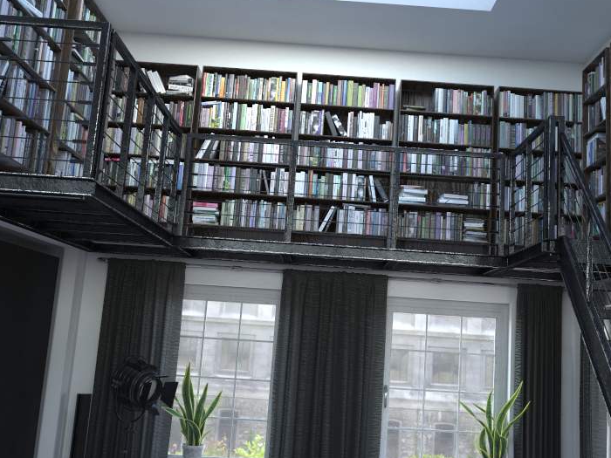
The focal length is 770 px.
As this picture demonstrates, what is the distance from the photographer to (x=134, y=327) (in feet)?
22.6

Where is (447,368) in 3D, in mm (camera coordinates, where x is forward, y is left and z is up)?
(7003, -1282, -1259)

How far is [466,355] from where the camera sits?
702cm

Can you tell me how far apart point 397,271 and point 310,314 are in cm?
88

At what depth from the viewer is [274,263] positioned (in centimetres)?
702

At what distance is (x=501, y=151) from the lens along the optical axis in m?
6.94

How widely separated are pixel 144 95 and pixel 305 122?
1486mm

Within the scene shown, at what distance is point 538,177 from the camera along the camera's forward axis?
22.3 ft

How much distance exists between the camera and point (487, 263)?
19.9ft

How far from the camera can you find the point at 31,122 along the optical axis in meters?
4.82

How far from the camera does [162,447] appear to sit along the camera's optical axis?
22.1ft

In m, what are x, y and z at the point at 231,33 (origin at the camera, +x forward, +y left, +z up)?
(7.16, 0.69, 1.82)

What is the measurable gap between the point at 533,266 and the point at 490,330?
3.88 feet

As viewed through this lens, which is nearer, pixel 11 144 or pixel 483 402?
pixel 11 144

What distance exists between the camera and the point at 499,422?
21.8 feet

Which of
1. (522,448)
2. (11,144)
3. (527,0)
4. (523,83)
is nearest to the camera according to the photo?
(11,144)

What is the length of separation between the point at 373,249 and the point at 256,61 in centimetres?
234

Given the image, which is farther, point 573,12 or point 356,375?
point 356,375

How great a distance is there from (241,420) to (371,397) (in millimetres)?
1181

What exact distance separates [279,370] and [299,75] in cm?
272

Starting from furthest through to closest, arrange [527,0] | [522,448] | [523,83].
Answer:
[523,83] > [522,448] > [527,0]

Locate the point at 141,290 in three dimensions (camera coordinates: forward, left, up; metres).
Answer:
(6.89, 1.43, -0.53)

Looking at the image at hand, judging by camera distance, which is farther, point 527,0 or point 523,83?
point 523,83
